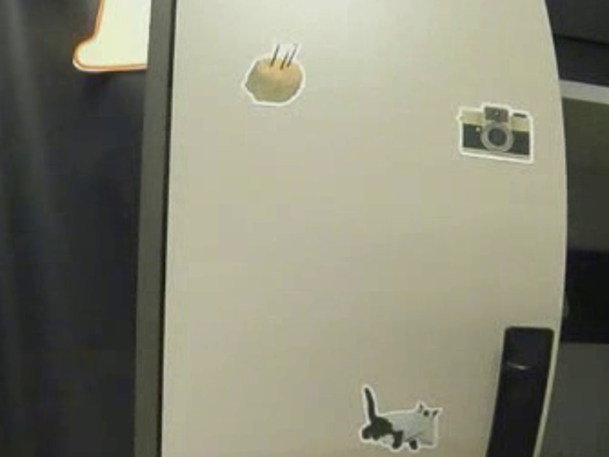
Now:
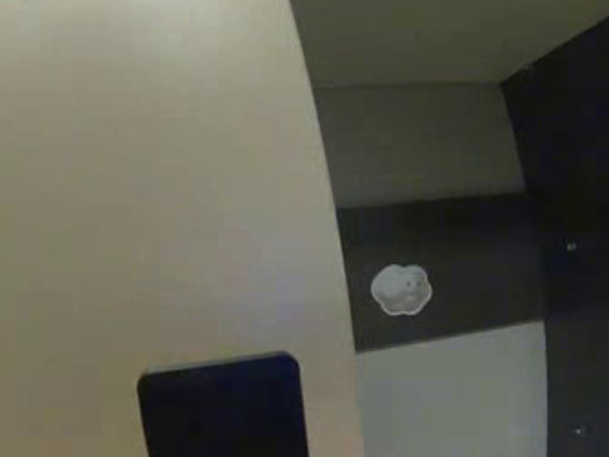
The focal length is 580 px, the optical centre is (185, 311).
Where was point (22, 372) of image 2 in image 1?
[439, 320]
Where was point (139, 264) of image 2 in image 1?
[492, 285]
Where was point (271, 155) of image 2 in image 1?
[547, 251]
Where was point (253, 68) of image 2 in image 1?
[547, 212]
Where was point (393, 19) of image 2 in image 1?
[590, 138]
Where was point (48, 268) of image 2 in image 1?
[459, 280]
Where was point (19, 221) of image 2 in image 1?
[451, 258]
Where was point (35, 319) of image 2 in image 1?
[449, 299]
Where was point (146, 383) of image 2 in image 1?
[508, 330]
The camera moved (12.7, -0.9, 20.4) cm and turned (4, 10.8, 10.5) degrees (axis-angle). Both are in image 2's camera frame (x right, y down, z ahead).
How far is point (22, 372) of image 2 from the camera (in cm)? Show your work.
Same point in image 1: (439, 320)
Lens distortion: too large to triangulate
Estimated depth ≈ 13.8 cm
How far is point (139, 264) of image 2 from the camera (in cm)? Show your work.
Same point in image 1: (492, 285)
Lens distortion: too large to triangulate
Estimated depth ≈ 13.6 cm
